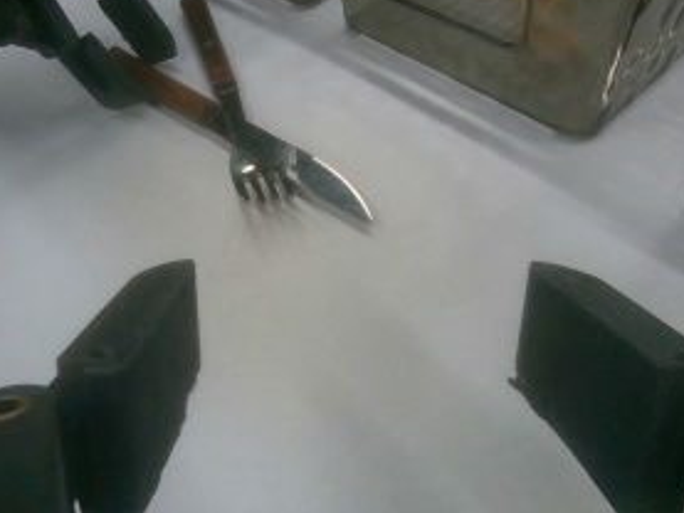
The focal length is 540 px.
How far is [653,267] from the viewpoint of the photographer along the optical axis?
191 millimetres

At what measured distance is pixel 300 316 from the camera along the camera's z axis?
0.198 m

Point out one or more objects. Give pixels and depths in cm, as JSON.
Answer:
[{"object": "knife", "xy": [332, 191], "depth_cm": 22.6}, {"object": "fork", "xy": [265, 178], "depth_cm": 23.8}]

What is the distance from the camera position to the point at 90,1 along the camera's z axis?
0.357 metres

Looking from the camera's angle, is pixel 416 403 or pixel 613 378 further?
pixel 416 403

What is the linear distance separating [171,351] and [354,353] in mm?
110

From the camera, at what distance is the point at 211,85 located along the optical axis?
0.273 meters

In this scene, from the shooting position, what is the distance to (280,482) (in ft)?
0.543

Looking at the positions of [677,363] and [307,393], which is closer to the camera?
[677,363]

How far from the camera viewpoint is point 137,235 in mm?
231

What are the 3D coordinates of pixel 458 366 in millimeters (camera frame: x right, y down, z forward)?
(38, 36, 180)

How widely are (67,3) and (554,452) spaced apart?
15.60 inches

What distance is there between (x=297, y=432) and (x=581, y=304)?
0.114 metres

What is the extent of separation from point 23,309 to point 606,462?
22.0 cm

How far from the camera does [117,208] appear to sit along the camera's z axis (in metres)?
0.243

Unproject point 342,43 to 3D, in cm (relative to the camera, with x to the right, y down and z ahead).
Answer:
(0.0, -11.6, 29.1)

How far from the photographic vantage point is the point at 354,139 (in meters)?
0.247

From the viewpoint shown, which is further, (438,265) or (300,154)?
(300,154)
